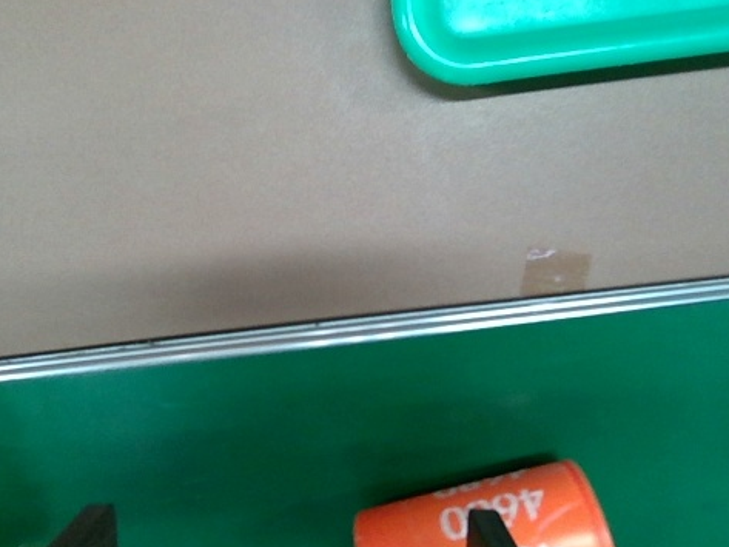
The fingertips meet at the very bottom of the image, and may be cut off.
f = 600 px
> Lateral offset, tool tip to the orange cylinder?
Right: 3.5 centimeters.
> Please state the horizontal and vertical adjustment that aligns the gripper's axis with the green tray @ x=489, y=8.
Right: 7.6 centimeters, up: 17.5 centimeters.
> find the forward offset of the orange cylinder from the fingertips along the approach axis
2.8 centimeters.
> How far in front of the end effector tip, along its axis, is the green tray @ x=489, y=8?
10.6 centimeters.
